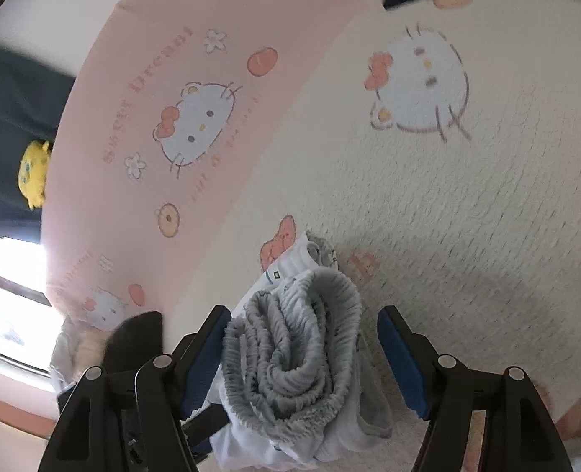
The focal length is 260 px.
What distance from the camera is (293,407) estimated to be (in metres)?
0.076

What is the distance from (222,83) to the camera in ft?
1.303

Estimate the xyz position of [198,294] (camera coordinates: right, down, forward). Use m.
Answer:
(-0.115, 0.073, 0.300)

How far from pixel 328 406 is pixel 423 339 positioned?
0.042 metres

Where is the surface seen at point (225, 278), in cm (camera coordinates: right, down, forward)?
(-6.5, 4.3, 25.2)

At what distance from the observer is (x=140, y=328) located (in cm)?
43.1

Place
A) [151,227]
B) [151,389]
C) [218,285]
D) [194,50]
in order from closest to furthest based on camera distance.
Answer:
[151,389], [218,285], [194,50], [151,227]

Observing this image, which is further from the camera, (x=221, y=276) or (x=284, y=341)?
(x=221, y=276)

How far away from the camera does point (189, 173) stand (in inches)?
18.05

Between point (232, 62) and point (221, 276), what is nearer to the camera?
point (221, 276)

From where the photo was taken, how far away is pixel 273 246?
0.665 ft

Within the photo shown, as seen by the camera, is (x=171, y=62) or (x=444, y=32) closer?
(x=444, y=32)

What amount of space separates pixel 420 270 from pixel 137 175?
559mm

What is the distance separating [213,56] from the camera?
37.7cm

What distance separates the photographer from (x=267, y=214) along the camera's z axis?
0.224 m

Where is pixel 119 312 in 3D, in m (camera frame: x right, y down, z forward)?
(-0.485, 0.216, 0.589)

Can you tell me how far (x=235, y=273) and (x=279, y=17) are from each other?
0.434 meters

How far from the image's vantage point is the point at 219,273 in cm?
26.6

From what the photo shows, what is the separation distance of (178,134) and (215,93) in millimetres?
108

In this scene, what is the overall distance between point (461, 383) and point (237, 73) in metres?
0.495

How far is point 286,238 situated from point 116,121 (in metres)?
0.511

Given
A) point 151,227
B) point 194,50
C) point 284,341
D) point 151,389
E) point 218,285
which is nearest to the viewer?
point 151,389

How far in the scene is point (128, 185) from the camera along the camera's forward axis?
0.485 meters
